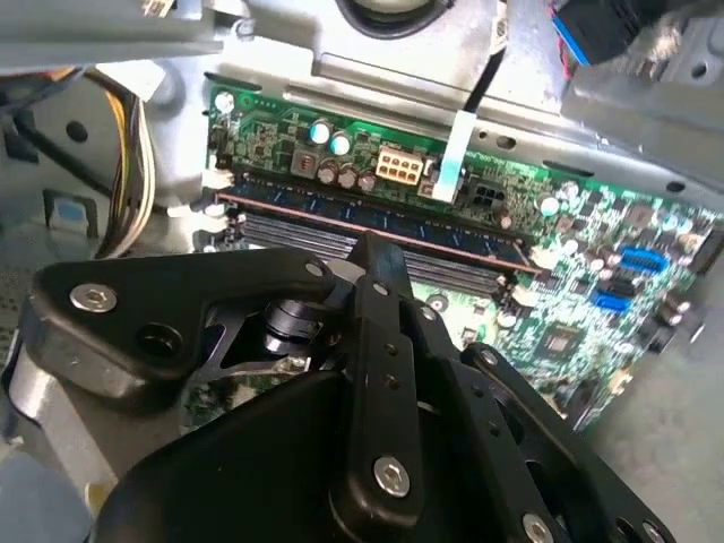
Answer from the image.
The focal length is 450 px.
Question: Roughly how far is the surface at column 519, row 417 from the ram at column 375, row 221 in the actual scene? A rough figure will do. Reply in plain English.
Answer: Best guess: 10 cm.

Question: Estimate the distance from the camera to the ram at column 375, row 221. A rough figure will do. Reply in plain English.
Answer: 19 cm or so.

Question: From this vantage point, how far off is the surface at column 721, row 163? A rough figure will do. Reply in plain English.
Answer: 10 cm.

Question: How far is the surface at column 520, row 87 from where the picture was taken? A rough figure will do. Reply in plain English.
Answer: It's 20 cm away.

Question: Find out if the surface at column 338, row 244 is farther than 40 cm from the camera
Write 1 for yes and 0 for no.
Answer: 0

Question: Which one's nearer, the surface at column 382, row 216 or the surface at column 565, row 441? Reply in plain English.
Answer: Should be the surface at column 565, row 441.

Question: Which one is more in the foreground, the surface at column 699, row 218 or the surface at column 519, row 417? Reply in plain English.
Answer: The closer one is the surface at column 519, row 417.

